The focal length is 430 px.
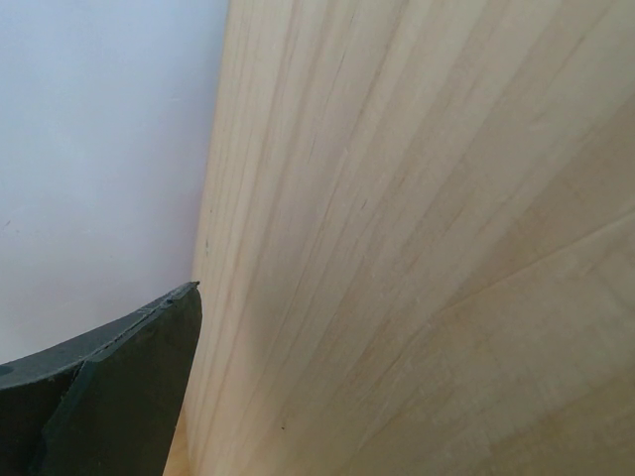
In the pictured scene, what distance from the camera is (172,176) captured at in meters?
0.292

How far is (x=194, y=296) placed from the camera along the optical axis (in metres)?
0.141

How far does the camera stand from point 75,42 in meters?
0.205

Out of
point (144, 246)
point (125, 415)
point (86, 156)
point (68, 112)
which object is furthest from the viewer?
point (144, 246)

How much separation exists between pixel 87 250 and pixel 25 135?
9.5 centimetres

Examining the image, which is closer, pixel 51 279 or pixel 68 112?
pixel 68 112

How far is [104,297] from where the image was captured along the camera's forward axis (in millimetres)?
332

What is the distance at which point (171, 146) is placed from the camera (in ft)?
0.907

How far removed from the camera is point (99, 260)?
0.301 meters

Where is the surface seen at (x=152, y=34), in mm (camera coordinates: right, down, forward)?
(-86, -106, 224)

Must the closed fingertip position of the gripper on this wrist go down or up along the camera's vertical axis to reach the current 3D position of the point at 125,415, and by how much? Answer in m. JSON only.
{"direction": "down", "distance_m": 0.019}

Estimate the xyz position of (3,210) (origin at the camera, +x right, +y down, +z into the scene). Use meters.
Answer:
(-0.168, -0.015, 0.230)

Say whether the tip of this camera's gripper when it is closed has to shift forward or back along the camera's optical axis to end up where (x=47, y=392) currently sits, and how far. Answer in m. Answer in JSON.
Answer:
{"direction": "back", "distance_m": 0.083}

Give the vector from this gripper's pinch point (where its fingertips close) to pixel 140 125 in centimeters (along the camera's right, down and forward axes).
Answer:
(-10.5, -8.5, 10.3)

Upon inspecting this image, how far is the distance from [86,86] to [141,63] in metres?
0.030

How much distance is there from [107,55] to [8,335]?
20.4 cm

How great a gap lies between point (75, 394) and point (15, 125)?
0.190 m

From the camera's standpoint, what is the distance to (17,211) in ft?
0.773

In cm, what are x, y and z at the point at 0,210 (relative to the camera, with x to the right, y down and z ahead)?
(-16.9, -1.4, 22.9)

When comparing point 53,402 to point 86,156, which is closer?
point 53,402

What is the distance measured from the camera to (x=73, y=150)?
236mm

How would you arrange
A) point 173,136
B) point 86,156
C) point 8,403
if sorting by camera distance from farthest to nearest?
1. point 173,136
2. point 86,156
3. point 8,403

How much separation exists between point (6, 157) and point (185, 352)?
0.161m

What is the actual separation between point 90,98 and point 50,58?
2.6 cm

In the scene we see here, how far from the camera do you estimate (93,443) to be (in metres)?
0.080

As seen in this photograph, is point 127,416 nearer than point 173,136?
Yes

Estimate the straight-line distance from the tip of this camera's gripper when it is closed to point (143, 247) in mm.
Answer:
216
